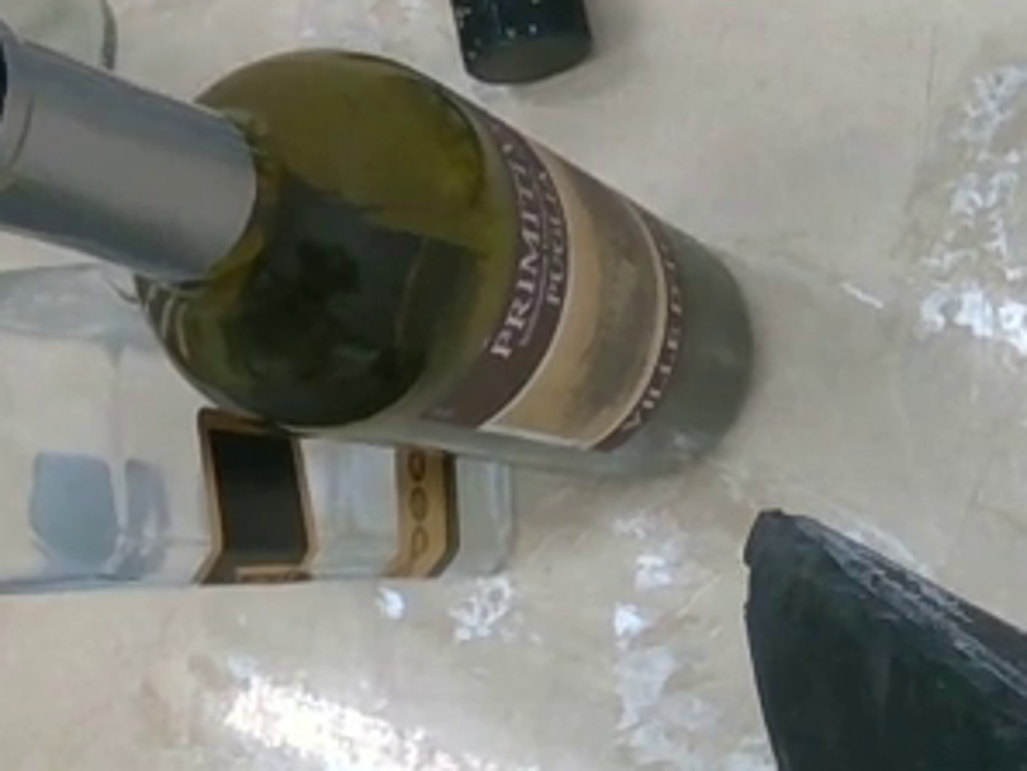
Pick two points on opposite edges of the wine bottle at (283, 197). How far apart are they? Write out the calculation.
True size ~ 6.6 cm
Edges: (252, 416), (304, 53)
Apparent size = sqrt((304 - 252)**2 + (416 - 53)**2) = 367 px
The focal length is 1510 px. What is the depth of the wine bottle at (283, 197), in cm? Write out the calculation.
Distance = focal length * true size / apparent size = 1510 * 6.6 / 367 = 27.2 cm
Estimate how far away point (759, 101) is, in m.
0.43
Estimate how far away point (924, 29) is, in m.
0.41
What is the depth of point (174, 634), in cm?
51.2
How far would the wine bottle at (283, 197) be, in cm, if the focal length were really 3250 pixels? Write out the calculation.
Distance = focal length * true size / apparent size = 3250 * 6.6 / 367 = 58.4 cm
